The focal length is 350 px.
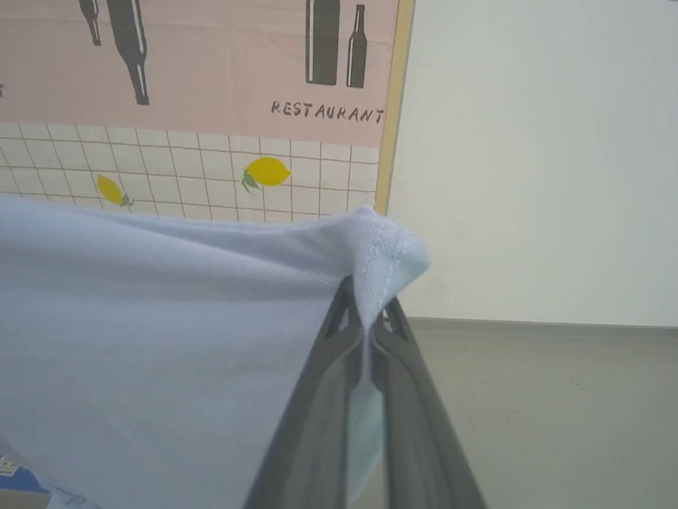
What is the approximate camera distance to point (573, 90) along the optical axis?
0.60 m

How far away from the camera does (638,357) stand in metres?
0.90

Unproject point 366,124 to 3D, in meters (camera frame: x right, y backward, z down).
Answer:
(0.040, -0.500, -0.188)

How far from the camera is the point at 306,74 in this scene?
0.47m

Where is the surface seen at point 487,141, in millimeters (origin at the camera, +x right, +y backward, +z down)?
(289, -660, -219)

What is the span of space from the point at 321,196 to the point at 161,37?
30.0 cm

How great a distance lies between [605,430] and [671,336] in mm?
496

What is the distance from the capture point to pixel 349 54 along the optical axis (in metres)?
0.45

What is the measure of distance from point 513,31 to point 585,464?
830mm

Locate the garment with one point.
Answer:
(114, 319)

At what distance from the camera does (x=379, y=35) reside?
0.44m

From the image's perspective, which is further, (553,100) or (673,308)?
(673,308)

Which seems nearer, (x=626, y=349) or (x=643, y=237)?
(x=643, y=237)

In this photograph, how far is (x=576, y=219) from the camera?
742 mm

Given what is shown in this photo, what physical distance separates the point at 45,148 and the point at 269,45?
1.285ft

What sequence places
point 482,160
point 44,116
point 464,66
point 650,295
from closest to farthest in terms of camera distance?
point 44,116
point 464,66
point 482,160
point 650,295

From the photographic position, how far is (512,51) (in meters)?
0.57

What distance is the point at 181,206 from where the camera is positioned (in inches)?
23.18
